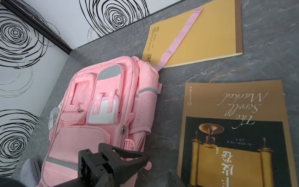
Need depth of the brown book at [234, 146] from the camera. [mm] The distance between the lens and the brown book at [234, 146] is 235mm.
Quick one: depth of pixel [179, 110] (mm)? Relative to the camera, pixel [179, 110] sits at a depth of 325mm.
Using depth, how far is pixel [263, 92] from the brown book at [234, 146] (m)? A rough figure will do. Measured point to point, pixel [263, 92] and the brown book at [234, 146] are 0.09m apart.
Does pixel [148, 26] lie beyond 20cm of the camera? yes
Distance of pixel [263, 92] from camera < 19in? yes
